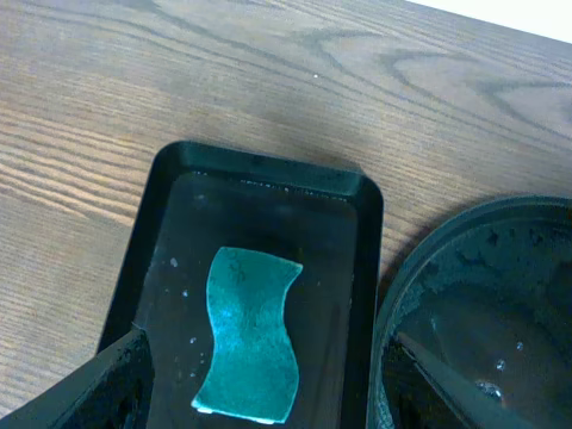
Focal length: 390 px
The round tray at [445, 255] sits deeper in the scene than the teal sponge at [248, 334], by 7.0 cm.
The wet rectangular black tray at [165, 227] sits 32.3 cm from the camera.
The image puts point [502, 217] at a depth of 35.6 cm.
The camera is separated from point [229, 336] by 27.2 cm.
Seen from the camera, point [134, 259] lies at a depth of 29.3 cm.
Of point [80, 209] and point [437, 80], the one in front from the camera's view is point [80, 209].
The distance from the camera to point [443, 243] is 34.4 cm.
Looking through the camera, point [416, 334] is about 31.7 cm away.
